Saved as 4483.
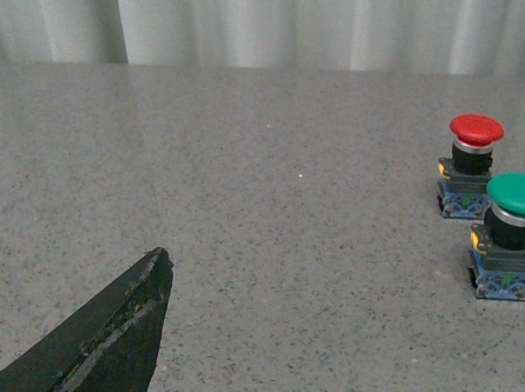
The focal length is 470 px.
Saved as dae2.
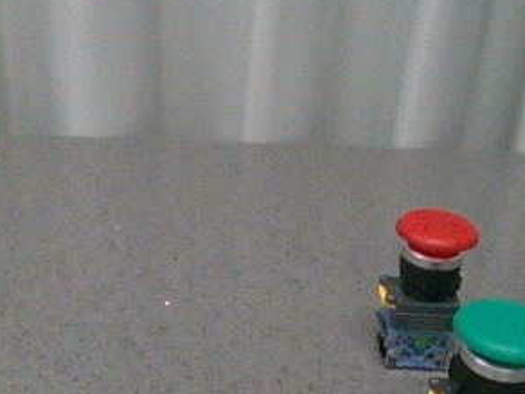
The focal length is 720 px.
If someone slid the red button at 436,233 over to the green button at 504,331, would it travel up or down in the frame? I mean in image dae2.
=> down
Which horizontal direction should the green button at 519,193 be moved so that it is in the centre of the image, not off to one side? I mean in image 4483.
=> left
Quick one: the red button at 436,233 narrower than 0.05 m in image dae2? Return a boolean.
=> true
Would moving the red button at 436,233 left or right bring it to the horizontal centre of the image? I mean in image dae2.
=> left
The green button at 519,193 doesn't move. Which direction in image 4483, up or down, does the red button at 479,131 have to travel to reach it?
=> down
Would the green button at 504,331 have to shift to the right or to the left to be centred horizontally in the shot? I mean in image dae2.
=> left
